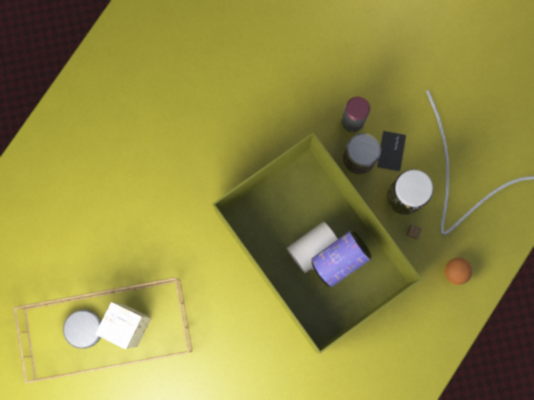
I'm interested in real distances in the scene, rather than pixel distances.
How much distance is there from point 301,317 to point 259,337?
10.3 centimetres

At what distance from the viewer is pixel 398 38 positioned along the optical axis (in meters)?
2.23

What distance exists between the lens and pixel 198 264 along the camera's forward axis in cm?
216.7

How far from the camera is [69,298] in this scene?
2.07m

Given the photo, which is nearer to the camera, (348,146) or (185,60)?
(348,146)

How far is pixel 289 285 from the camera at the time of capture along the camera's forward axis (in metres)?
2.16

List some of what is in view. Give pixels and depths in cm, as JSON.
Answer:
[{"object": "can", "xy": [361, 153], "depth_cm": 208.8}]

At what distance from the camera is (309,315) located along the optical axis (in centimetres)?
214.9

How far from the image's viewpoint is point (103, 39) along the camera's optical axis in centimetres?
223.6

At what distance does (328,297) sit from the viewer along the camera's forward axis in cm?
215.4

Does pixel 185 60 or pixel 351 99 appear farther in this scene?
pixel 185 60

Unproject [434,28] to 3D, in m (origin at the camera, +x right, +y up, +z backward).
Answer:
(0.385, 0.395, -2.238)

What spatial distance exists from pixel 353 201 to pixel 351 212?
7.3 centimetres

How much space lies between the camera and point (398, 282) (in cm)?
215.8

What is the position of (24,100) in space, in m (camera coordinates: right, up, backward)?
(-0.763, 0.314, -3.059)

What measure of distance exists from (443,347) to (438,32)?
0.72 meters

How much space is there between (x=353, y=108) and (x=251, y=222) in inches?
13.52
